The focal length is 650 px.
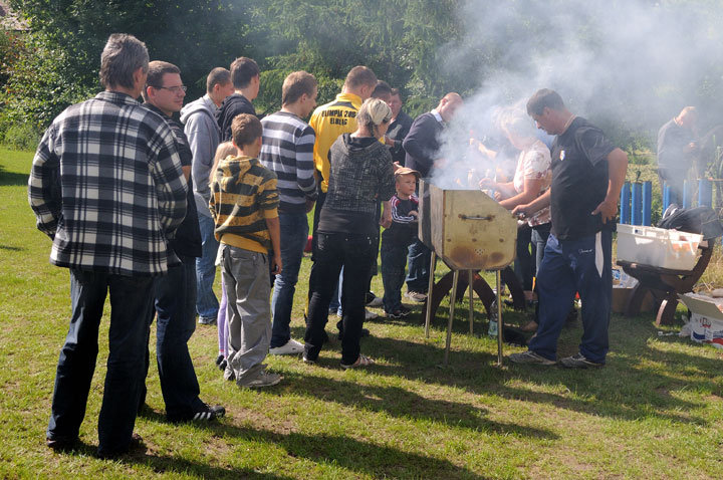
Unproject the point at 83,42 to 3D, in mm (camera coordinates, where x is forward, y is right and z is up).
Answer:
(20078, -8572, 6092)

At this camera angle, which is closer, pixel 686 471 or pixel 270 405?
pixel 686 471

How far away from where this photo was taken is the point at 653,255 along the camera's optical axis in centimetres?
618

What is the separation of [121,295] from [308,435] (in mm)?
1357

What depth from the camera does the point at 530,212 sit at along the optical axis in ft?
17.1

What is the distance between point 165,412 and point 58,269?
4.63 metres

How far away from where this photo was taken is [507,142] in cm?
683

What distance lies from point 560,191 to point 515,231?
0.44 m

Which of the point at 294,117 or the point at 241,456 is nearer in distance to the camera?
the point at 241,456

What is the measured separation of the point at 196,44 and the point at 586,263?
1745cm

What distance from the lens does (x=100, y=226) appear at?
3.09 meters

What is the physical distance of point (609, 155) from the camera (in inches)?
183

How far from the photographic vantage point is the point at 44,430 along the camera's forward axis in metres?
3.64

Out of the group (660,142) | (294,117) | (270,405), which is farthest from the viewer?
(660,142)

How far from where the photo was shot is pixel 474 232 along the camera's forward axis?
16.1 ft

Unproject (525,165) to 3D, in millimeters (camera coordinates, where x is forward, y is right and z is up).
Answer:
(5234, 1321, 602)

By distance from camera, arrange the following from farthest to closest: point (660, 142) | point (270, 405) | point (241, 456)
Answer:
point (660, 142), point (270, 405), point (241, 456)

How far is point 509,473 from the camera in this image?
3389 mm

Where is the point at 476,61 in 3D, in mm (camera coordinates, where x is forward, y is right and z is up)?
(12102, 2140, 3317)

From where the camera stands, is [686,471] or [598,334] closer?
[686,471]

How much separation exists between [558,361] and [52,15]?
20.3 meters

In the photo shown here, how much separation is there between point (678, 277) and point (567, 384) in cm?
228

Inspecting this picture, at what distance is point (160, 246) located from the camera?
320cm
